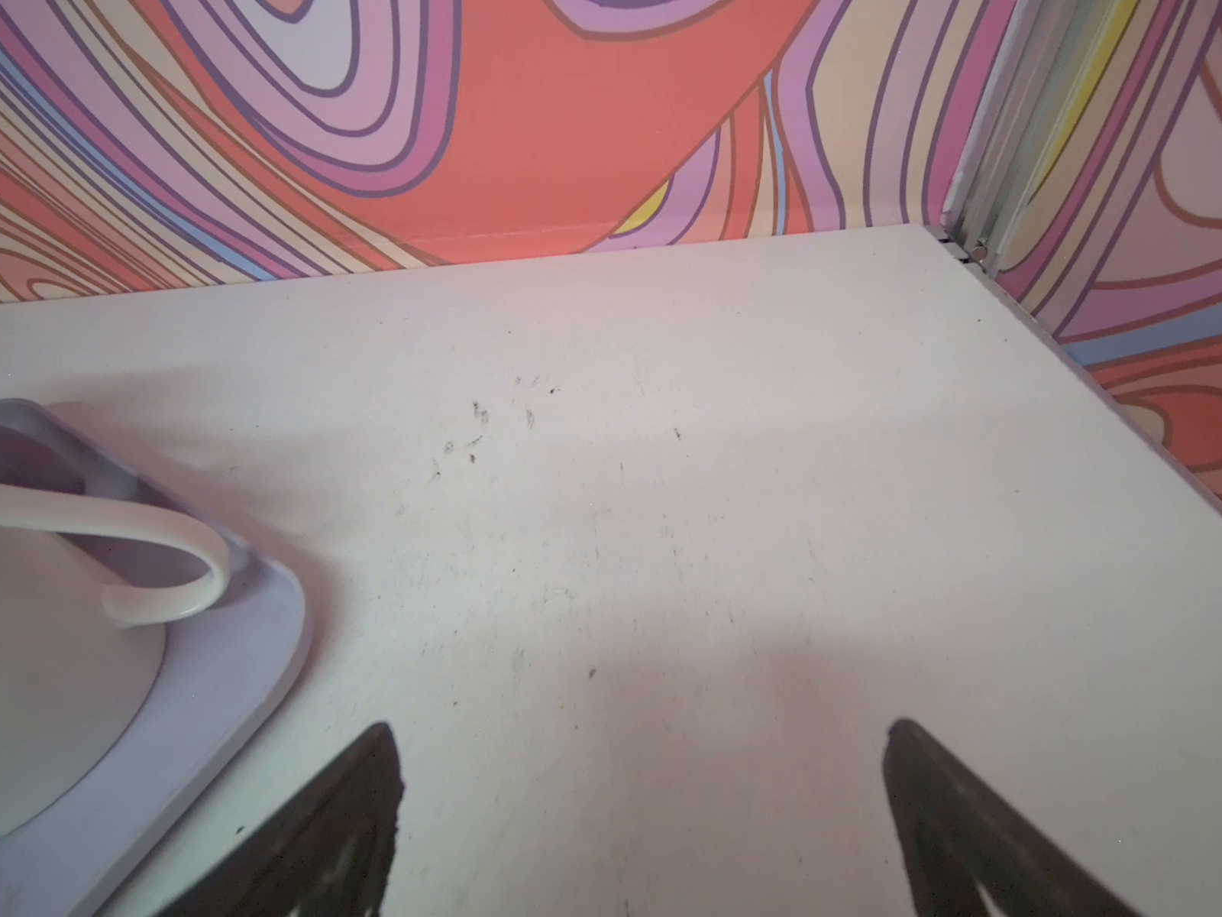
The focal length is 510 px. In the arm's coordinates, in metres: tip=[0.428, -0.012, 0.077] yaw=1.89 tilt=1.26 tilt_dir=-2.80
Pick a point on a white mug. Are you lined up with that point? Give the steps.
White mug: pixel (43, 635)
Where the gripper would land if it went straight down: (639, 836)
Gap right in the image ≈ -0.166 m
Gap up in the image ≈ 0.039 m
Image right, in the arm's axes = (cos(yaw), sin(yaw)) = (cos(1.89), sin(1.89)) = (-0.314, 0.949)
Image up, in the arm's axes = (-sin(yaw), cos(yaw)) = (-0.949, -0.314)
Move = gap right * image right + gap up * image up = -0.166 * (-0.314, 0.949) + 0.039 * (-0.949, -0.314) = (0.015, -0.170) m
Target = tip + move = (0.428, -0.012) + (0.015, -0.170) = (0.443, -0.182) m
Length of the move = sqrt(0.015^2 + (-0.170)^2) = 0.171 m
Lined up (within 0.02 m)? 0.171 >= 0.02, so no
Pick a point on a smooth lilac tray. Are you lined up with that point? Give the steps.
Smooth lilac tray: pixel (59, 864)
Where the gripper would land if it went straight down: (639, 836)
Gap right in the image ≈ -0.161 m
Gap up in the image ≈ -0.005 m
Image right, in the arm's axes = (cos(yaw), sin(yaw)) = (cos(1.89), sin(1.89)) = (-0.314, 0.949)
Image up, in the arm's axes = (-sin(yaw), cos(yaw)) = (-0.949, -0.314)
Move = gap right * image right + gap up * image up = -0.161 * (-0.314, 0.949) + (-0.005) * (-0.949, -0.314) = (0.055, -0.151) m
Target = tip + move = (0.428, -0.012) + (0.055, -0.151) = (0.483, -0.163) m
Length of the move = sqrt(0.055^2 + (-0.151)^2) = 0.161 m
Lined up (within 0.02 m)? 0.161 >= 0.02, so no
